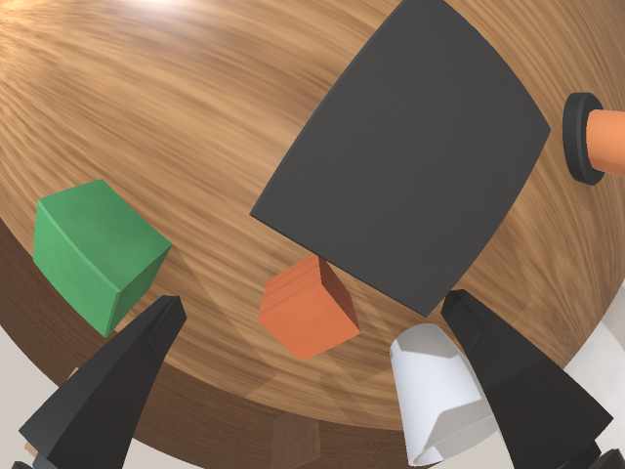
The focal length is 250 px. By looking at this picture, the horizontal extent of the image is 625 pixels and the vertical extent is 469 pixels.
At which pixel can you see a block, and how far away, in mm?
(309,308), 117 mm

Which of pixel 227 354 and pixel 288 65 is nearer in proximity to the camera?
pixel 288 65

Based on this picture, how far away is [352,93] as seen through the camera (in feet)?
0.170

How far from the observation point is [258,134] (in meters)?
0.125

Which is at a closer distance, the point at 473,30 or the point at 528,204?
the point at 473,30

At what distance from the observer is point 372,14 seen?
99 millimetres

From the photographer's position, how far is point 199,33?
100 millimetres

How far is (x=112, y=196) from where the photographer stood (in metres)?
0.125

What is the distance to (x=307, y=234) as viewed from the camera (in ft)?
0.210

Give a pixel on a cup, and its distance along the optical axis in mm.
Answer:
(437, 396), 109 mm

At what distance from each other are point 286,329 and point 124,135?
0.520ft

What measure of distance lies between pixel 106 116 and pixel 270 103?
11.8cm

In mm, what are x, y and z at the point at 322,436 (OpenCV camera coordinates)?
(94, 1845, 1714)

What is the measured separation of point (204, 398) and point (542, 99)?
7.121ft

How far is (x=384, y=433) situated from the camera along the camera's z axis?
176.6 cm

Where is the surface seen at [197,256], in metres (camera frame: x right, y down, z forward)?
(-0.076, 0.014, 0.149)

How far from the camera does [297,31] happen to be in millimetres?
104

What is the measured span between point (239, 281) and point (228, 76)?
0.128m

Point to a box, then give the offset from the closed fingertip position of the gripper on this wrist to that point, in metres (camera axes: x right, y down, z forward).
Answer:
[409,157], offset (0.025, -0.049, -0.033)
